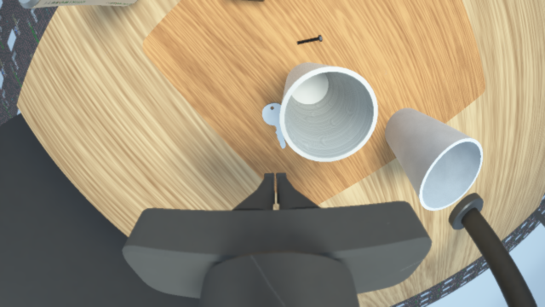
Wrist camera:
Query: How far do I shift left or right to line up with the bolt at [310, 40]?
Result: 3.6 cm to the right to line up with the bolt at [310, 40].
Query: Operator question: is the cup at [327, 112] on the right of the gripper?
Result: yes
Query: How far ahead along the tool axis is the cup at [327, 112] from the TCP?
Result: Still 7.4 cm.
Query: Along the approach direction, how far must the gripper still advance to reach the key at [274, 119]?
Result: Something like 10.3 cm.
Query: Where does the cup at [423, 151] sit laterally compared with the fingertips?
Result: 13.2 cm to the right, roughly.
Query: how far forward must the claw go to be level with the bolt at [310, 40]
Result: Roughly 10.2 cm ahead of the tips.
